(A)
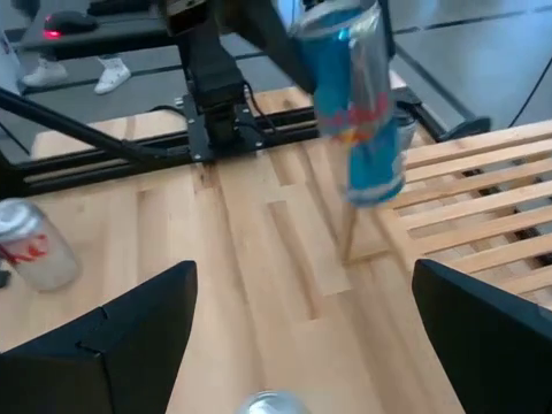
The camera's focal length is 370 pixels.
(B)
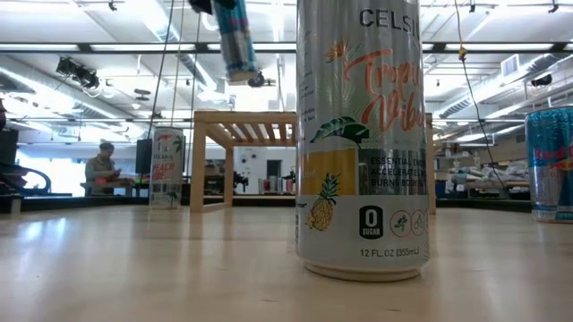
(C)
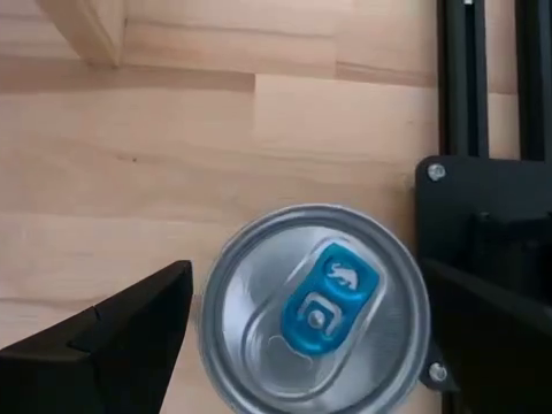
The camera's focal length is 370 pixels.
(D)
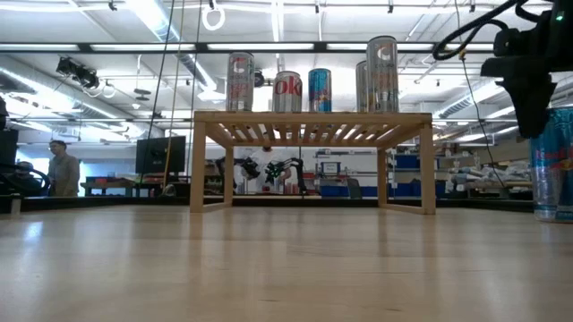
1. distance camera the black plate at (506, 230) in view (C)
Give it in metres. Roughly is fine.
0.17 m
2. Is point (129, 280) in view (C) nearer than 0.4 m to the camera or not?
yes
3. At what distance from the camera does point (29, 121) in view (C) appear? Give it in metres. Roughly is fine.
0.22 m
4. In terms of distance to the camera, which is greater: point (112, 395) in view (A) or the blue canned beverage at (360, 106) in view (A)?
the blue canned beverage at (360, 106) in view (A)
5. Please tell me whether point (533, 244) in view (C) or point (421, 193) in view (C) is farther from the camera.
point (421, 193) in view (C)
